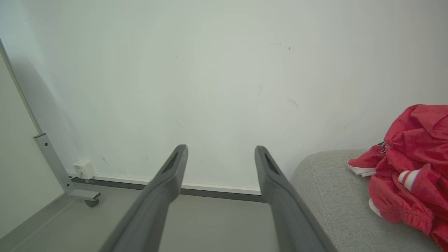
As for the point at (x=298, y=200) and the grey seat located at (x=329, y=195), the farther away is the grey seat located at (x=329, y=195).
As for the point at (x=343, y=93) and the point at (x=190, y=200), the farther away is the point at (x=190, y=200).
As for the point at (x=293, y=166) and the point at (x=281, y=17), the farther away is the point at (x=293, y=166).
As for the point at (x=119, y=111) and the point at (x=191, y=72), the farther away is the point at (x=119, y=111).
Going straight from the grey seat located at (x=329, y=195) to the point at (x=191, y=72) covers 51 centimeters.
